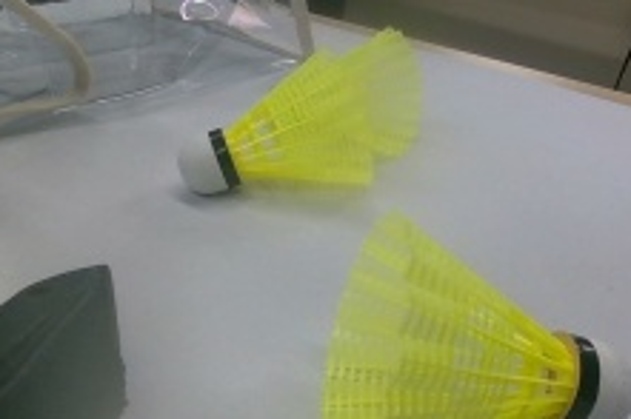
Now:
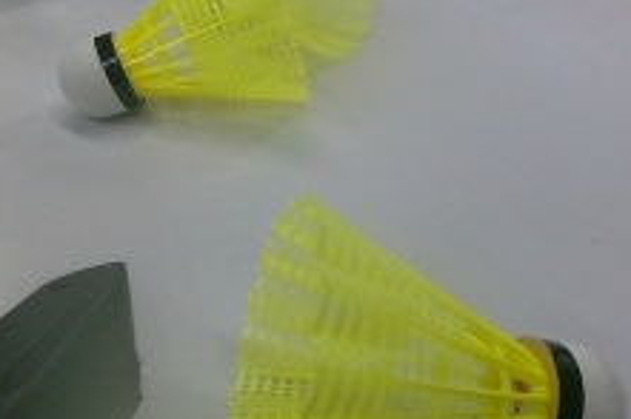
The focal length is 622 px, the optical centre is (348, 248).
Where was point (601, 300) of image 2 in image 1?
[617, 330]
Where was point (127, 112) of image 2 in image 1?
[228, 190]
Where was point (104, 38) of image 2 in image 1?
[216, 132]
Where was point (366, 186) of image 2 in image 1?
hidden
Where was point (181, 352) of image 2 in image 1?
[281, 353]
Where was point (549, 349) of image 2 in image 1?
[575, 340]
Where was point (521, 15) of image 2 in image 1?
[544, 125]
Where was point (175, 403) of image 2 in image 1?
[279, 387]
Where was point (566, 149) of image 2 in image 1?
[585, 222]
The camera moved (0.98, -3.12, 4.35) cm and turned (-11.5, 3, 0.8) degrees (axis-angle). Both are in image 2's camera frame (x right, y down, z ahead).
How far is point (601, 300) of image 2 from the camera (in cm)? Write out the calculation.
In image 1: (617, 330)
Lens distortion: small
With the camera's turn undone = (617, 330) rotated by (11.5, -3, -0.8) degrees = (578, 201)
Parallax in y = 201 − 300 = -99 px
Pixels from centre = 201 − 248 = -47 px
Depth = (focal length × move down − pixels from centre × move ahead) / parallax = (622 × (-3.12) − (-47) × 4.35) / (-99) = (-1940.64 − (-204.45)) / (-99) = -1736.19 / (-99) = 17.5 cm
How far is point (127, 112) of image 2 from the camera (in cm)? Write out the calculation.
In image 1: (228, 190)
Lens distortion: small
With the camera's turn undone = (228, 190) rotated by (11.5, -3, -0.8) degrees = (186, 60)
Parallax in x = 186 − 127 = 59 px
Pixels from centre = 186 − 348 = -162 px
Depth = (focal length × move right − pixels from centre × move ahead) / parallax = (622 × 0.98 − (-162) × 4.35) / 59 = (609.56 − (-704.7)) / 59 = 1314.26 / 59 = 22.3 cm
